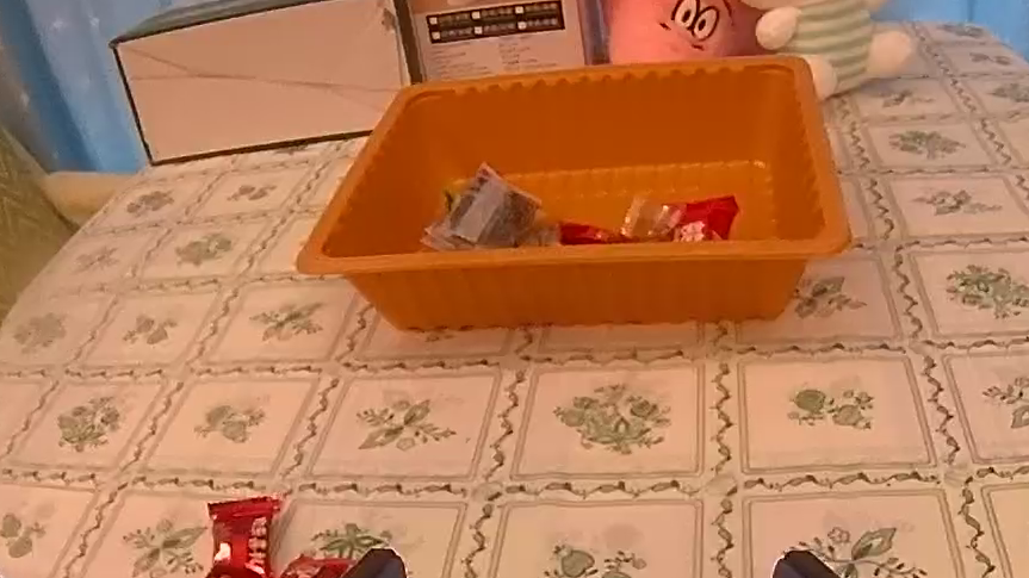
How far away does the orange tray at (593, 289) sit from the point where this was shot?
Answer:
0.440 meters.
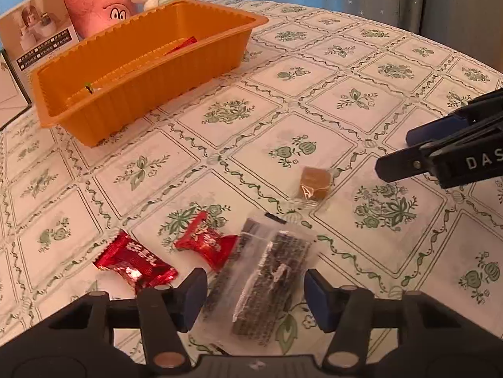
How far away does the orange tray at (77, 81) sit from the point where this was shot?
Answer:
0.353 meters.
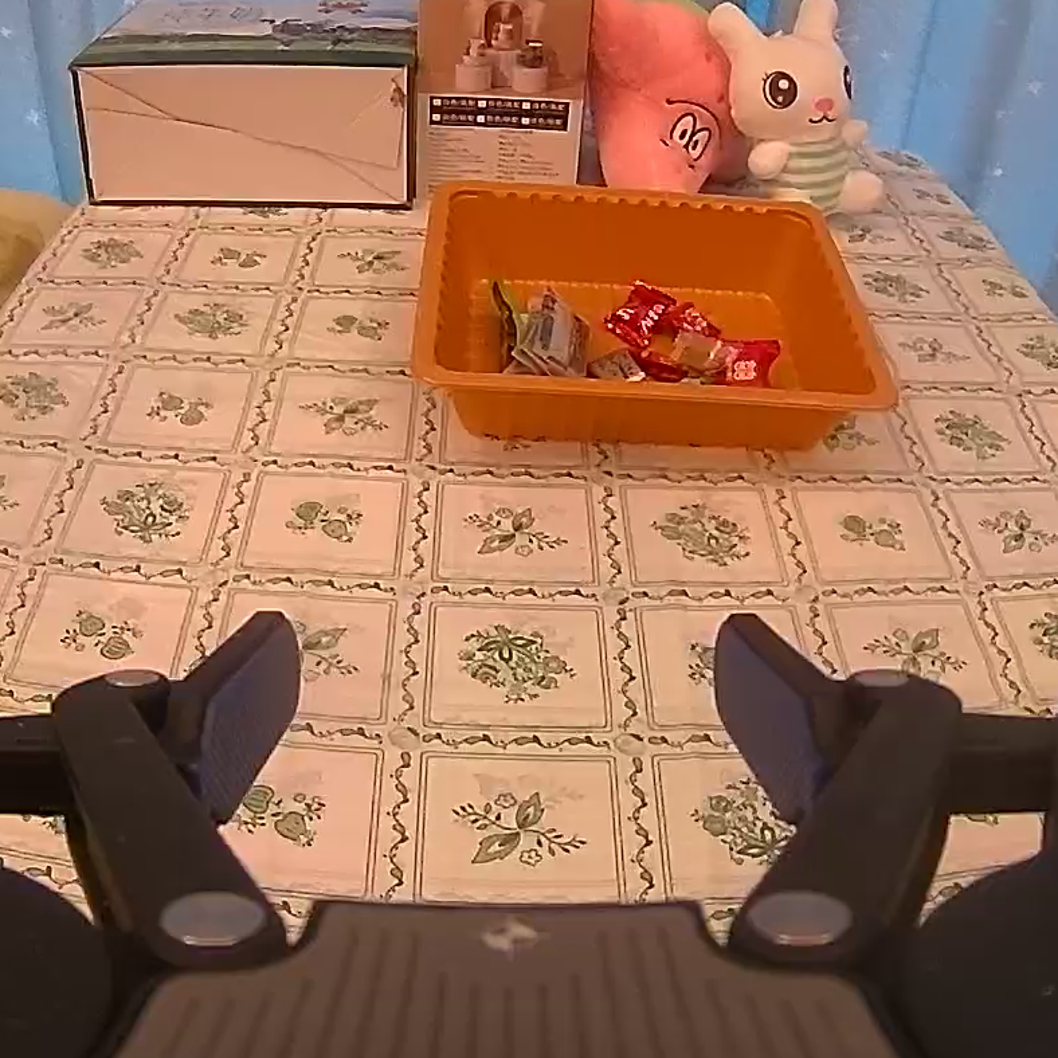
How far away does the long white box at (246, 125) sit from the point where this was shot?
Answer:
0.752 meters.
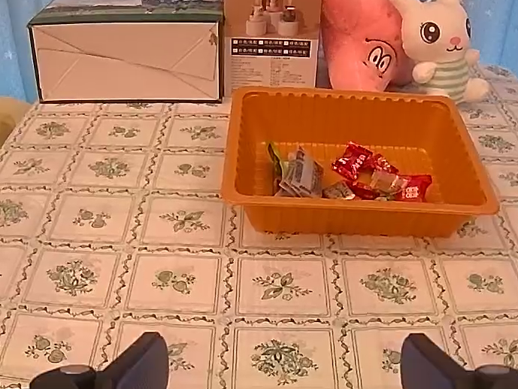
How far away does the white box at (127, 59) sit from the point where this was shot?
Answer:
0.742 meters.
